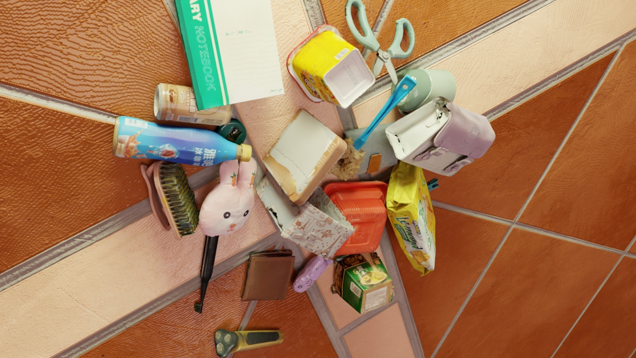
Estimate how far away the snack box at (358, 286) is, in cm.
107.1
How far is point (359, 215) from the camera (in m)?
0.957
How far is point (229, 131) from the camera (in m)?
0.798
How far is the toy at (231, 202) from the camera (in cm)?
84.2
